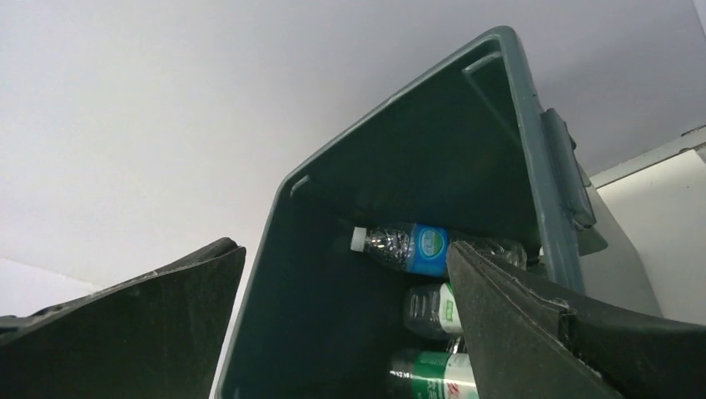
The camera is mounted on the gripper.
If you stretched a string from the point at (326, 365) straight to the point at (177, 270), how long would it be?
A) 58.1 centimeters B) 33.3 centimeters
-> B
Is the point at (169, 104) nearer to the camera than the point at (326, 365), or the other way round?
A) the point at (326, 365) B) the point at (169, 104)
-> A
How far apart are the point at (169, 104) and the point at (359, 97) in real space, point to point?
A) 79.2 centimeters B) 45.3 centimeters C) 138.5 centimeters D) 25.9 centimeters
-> D
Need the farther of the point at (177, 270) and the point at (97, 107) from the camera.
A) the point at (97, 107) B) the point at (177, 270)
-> A
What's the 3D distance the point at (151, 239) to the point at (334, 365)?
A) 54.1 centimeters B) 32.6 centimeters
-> A
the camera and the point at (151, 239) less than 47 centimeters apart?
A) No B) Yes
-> A
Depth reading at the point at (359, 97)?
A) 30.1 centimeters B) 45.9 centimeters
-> B
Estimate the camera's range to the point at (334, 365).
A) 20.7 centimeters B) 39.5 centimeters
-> B
